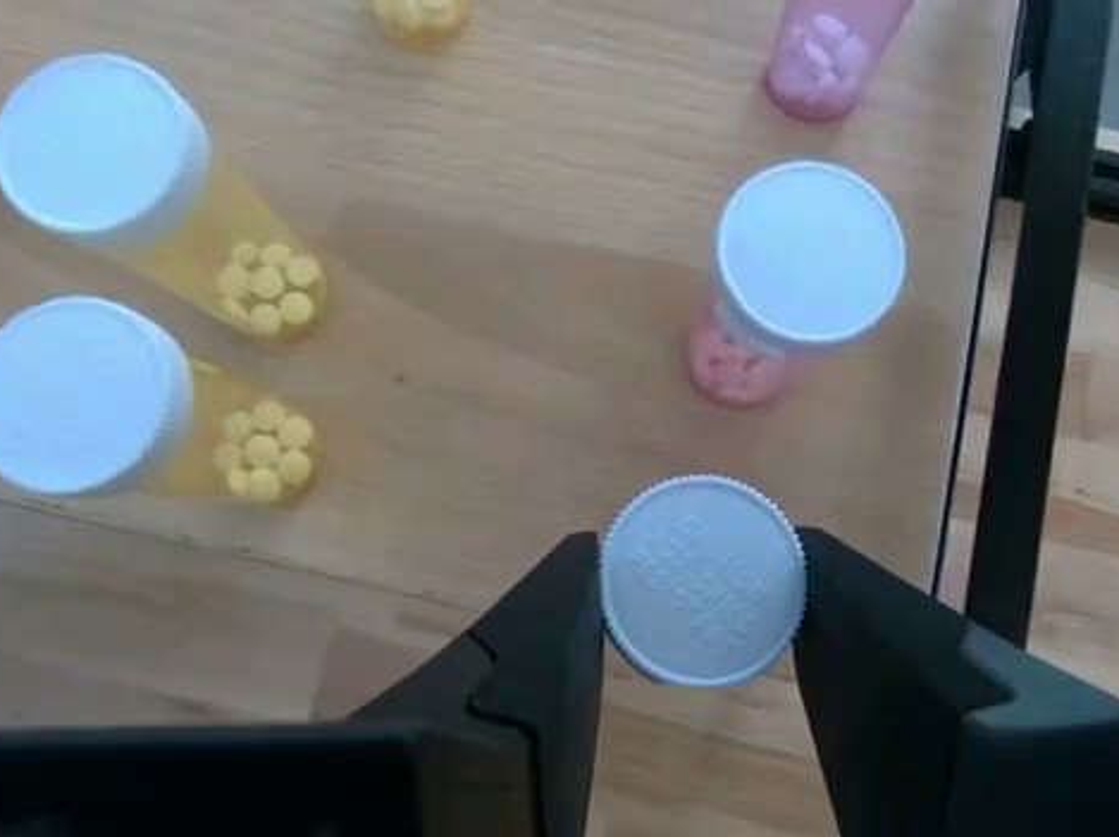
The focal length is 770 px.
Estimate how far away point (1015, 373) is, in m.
0.134
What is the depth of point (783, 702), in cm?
30.1
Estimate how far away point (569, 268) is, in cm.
17.1
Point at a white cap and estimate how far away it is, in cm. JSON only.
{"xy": [79, 382], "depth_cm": 10.1}
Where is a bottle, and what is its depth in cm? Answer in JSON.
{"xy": [113, 175], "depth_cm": 10.5}
